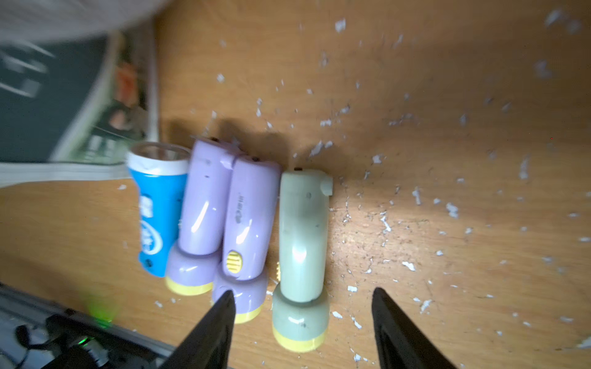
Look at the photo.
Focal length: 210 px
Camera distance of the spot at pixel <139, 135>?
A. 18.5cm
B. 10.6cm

A

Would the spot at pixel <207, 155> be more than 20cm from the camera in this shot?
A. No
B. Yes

A

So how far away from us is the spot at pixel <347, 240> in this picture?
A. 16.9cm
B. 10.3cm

A

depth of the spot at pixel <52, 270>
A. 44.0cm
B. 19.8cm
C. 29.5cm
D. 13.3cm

C

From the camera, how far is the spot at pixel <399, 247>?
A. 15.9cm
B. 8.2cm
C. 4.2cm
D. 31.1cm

A

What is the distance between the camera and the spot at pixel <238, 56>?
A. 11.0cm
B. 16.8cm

B

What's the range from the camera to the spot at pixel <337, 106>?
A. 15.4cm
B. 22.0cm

A

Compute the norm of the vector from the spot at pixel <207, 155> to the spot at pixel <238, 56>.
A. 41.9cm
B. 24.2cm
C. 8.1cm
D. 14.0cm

C

